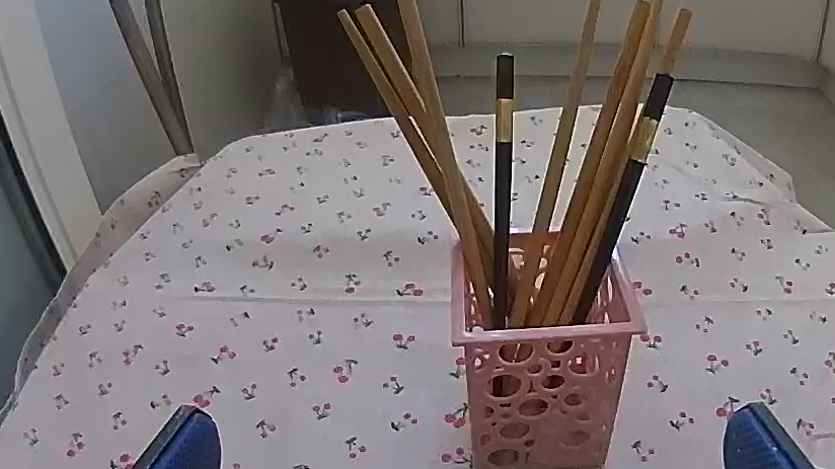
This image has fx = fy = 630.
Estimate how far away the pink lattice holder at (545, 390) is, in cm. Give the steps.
Actual size ~ 6.8 cm
Edge pixels: (463, 358), (627, 358)
Size in the image = 627 - 463 = 164 px
Distance from the camera = focal length * actual size / size in the image = 630 * 6.8 / 164 = 26.1 cm
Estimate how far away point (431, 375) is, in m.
0.355
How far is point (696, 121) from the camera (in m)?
0.582
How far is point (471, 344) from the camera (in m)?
0.237
